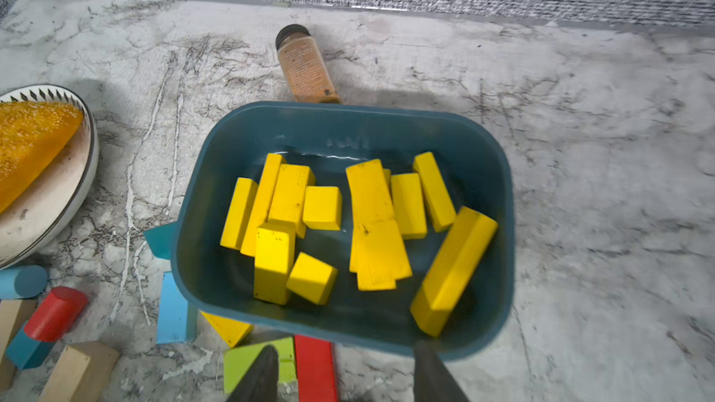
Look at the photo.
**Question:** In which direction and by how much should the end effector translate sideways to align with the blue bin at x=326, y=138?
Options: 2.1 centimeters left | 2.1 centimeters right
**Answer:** 2.1 centimeters left

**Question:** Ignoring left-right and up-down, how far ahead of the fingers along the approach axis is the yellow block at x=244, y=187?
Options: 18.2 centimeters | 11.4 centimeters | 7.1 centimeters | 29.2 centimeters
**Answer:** 18.2 centimeters

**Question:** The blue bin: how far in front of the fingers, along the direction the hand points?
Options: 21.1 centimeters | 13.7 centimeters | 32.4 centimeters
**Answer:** 21.1 centimeters

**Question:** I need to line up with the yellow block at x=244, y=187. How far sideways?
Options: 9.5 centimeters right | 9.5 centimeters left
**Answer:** 9.5 centimeters left

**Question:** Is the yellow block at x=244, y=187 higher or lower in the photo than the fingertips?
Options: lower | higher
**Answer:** higher

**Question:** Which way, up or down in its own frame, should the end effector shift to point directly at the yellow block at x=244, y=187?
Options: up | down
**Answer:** down

